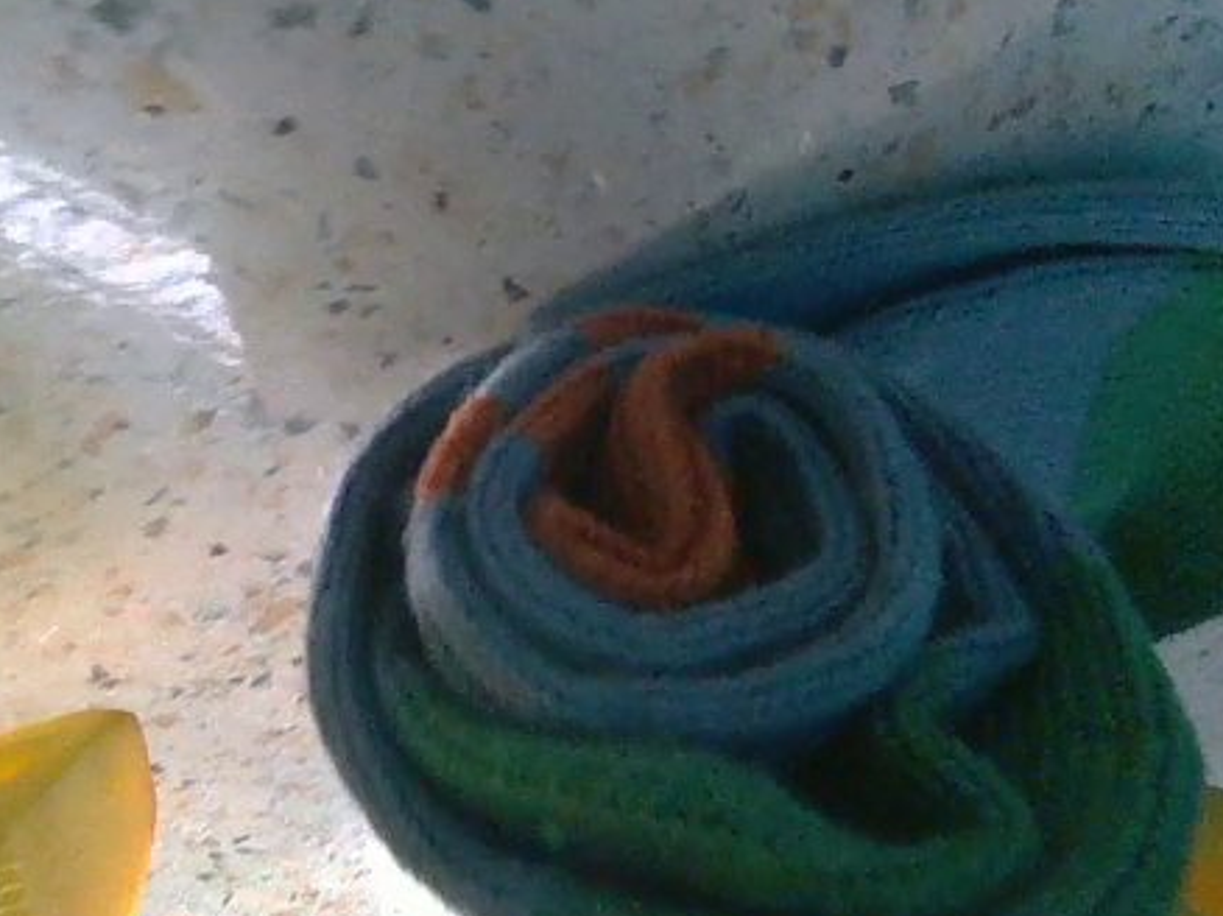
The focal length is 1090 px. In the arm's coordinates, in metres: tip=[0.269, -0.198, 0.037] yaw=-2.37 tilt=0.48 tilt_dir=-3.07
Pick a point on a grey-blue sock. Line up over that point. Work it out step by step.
Grey-blue sock: at (732, 688)
Going straight down, the gripper lands at: (424, 532)
Error right in the image ≈ 0.010 m
Error up in the image ≈ 0.027 m (as if seen from straight overhead; perspective puts the point's pixel below the landing spot)
Image right, in the arm's axes = (cos(yaw), sin(yaw)) = (cos(-2.37), sin(-2.37)) = (-0.717, -0.697)
Image up, in the arm's axes = (-sin(yaw), cos(yaw)) = (0.697, -0.717)
Move = error right × image right + error up × image up = 0.010 × (-0.717, -0.697) + 0.027 × (0.697, -0.717) = (0.012, -0.026) m
Target = tip + move = (0.269, -0.198) + (0.012, -0.026) = (0.281, -0.224) m
Length of the move = √(0.012² + (-0.026)²) = 0.029 m
Lined up to begin with (within 0.02 m)? 0.029 ≥ 0.02, so no
